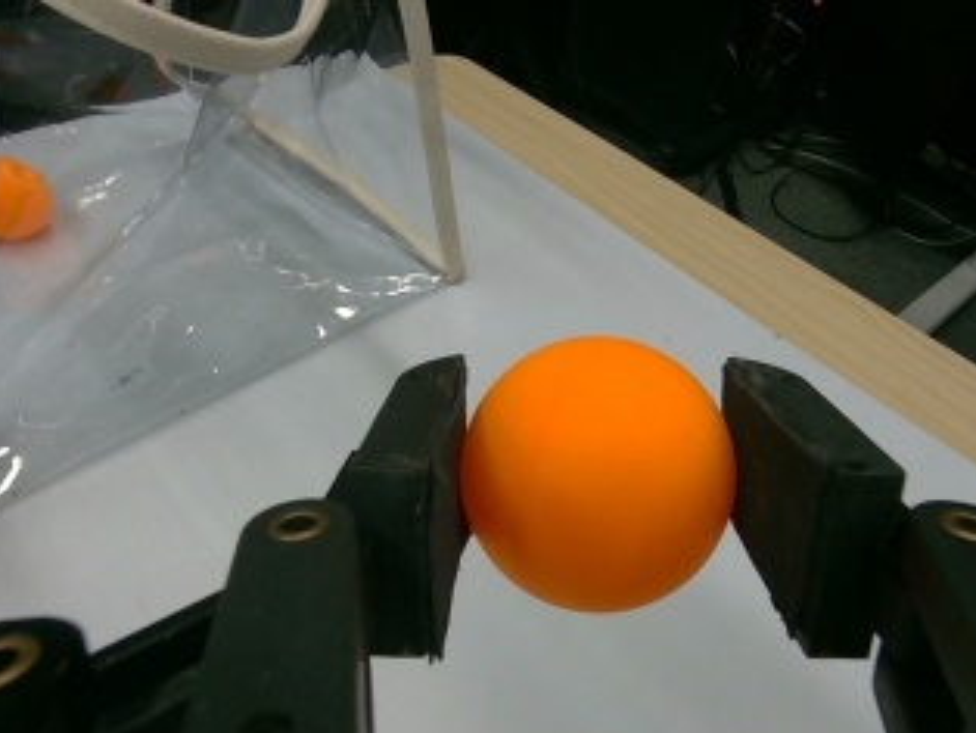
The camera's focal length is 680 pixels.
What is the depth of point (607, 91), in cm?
159.9
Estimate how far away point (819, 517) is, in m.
0.073
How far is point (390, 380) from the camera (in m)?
0.306
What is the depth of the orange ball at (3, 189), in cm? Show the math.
Actual size ≈ 4.1 cm
Edges: (3, 156), (3, 240)
Size in pixels = 240 - 156 = 84 px
Depth = focal length × actual size / size in pixels = 680 × 4.1 / 84 = 33.2 cm
